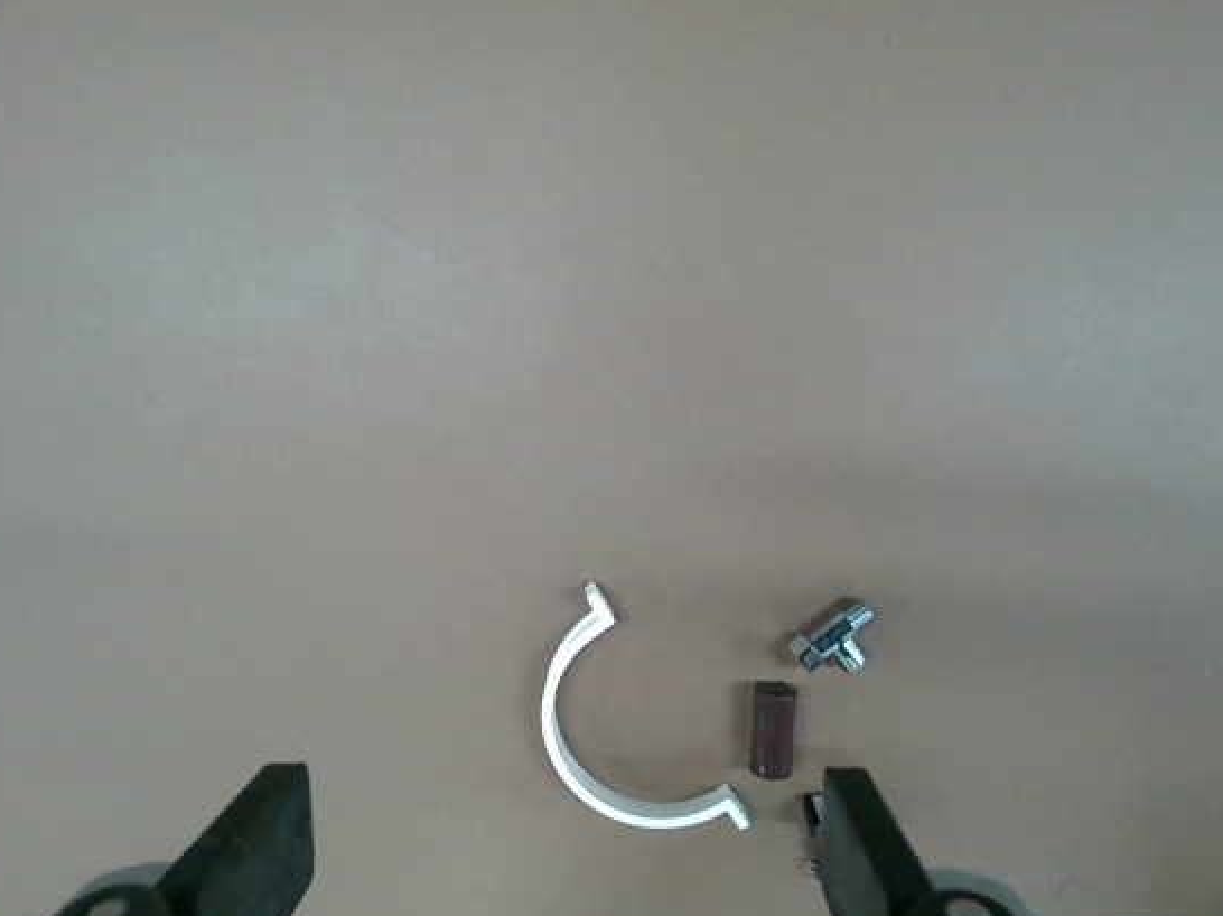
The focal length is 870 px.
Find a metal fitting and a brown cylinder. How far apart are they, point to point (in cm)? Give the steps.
Metal fitting: pixel (832, 639), depth: about 58.4 cm
Brown cylinder: pixel (771, 726), depth: about 59.0 cm
Gap in the image plane: about 7.2 cm
Depth gap = 59.0 - 58.4 = 0.6 cm
Total distance = sqrt(gap in the image plane^2 + depth gap^2) = sqrt(7.2^2 + 0.6^2) = 7.2 cm
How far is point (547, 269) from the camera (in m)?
0.567
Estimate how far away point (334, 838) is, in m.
0.620
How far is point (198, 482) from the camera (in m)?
0.585
